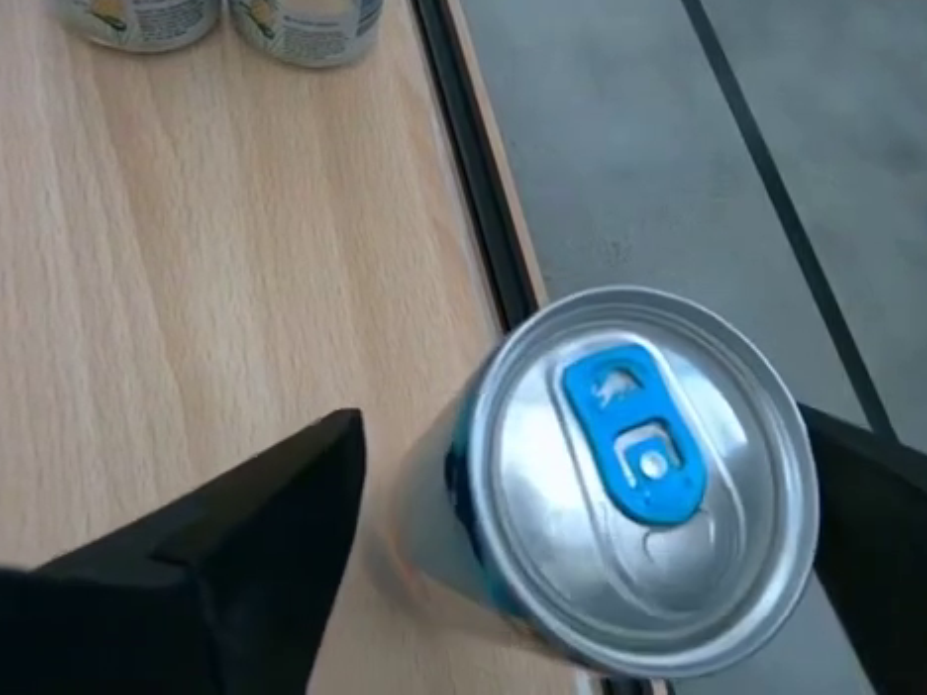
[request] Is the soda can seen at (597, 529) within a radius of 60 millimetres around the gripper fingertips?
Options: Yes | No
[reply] Yes
